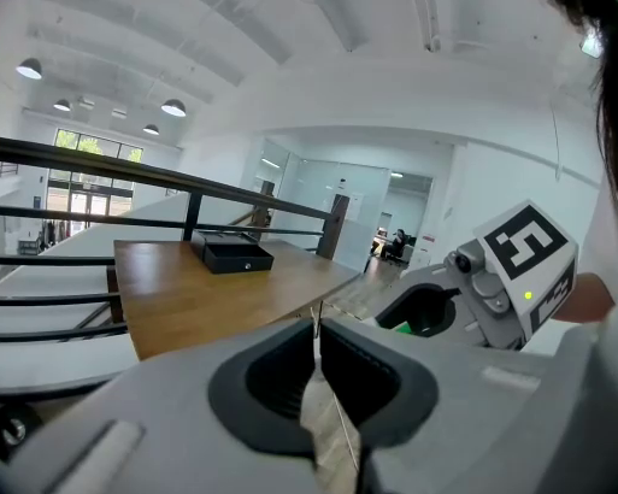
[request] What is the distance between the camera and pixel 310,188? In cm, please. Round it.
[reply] 437 cm
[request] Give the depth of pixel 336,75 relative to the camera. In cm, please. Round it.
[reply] 196 cm
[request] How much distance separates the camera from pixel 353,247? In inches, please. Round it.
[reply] 157 in
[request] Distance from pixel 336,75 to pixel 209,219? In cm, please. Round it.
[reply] 281 cm
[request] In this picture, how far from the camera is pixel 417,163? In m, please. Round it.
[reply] 3.02 m
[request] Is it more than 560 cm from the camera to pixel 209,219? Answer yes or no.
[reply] No
